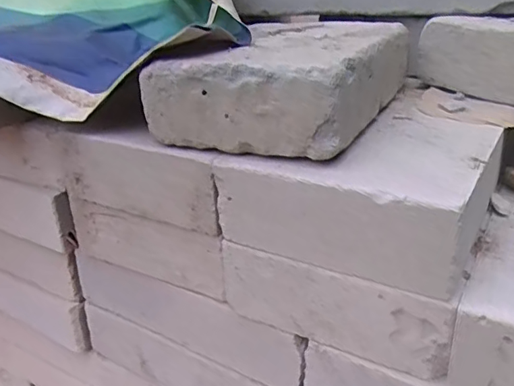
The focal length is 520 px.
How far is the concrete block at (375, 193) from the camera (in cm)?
48.1
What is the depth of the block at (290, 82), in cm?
51.3
